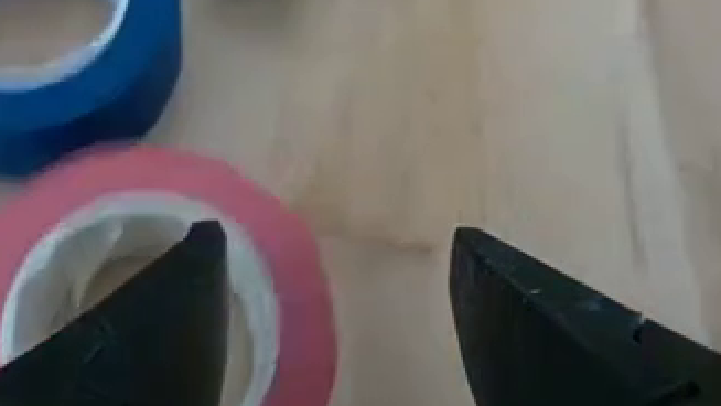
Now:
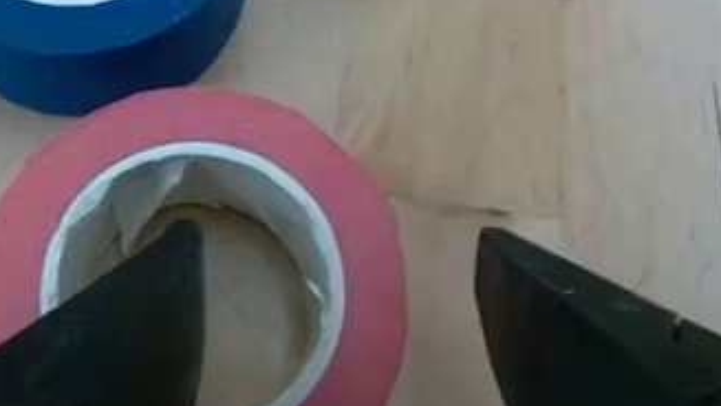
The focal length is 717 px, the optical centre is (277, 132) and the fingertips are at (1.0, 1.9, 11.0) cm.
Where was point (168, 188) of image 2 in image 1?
[111, 245]
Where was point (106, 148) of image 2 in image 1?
[55, 210]
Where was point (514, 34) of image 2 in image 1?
[433, 78]
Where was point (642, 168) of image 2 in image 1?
[554, 196]
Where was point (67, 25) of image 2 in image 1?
[13, 100]
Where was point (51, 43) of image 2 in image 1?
[0, 116]
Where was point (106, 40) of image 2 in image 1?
[51, 111]
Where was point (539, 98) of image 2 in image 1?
[458, 136]
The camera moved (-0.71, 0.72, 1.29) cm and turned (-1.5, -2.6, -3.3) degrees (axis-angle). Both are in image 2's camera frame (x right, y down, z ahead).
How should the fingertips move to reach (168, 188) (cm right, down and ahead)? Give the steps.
Same point in image 1: (111, 245)
Lens distortion: small
Corrected for the turn = (111, 245) rotated by (1.5, 2.6, 3.3) degrees = (140, 216)
Shift in x = 140 - 168 = -28 px
Pixels from centre = 140 - 277 = -137 px
Depth = (focal length * move right - pixels from centre * move ahead) / shift = (717 * (-0.71) - (-137) * 1.29) / (-28) = (-509.07 - (-176.73)) / (-28) = -332.34 / (-28) = 11.9 cm
Right of the camera = (x - centre x) * depth / focal length = (168 - 277) * 11.9 / 717 = -1.8 cm
Down from the camera = (y - centre y) * depth / focal length = (188 - 132) * 11.9 / 717 = 0.9 cm
From the fingertips = (right, down, depth) - fingertips = (-1.8, 0.9, 11.9) - (1.0, 1.9, 11.0) = (-2.8, -1.0, 0.9) cm
Between the fingers? maybe
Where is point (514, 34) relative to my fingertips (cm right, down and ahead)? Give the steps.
Same point in image 1: (433, 78)
Lens distortion: small
Corrected for the turn = (433, 78) rotated by (1.5, 2.6, 3.3) degrees = (471, 69)
Shift in x = 471 - 514 = -43 px
Pixels from centre = 471 - 277 = 194 px
Depth = (focal length * move right - pixels from centre * move ahead) / shift = (717 * (-0.71) - 194 * 1.29) / (-43) = (-509.07 - 250.26) / (-43) = -759.33 / (-43) = 17.7 cm
Right of the camera = (x - centre x) * depth / focal length = (514 - 277) * 17.7 / 717 = 5.9 cm
Down from the camera = (y - centre y) * depth / focal length = (34 - 132) * 17.7 / 717 = -2.4 cm
From the fingertips = (right, down, depth) - fingertips = (5.9, -2.4, 17.7) - (1.0, 1.9, 11.0) = (4.9, -4.3, 6.7) cm
Between the fingers? no
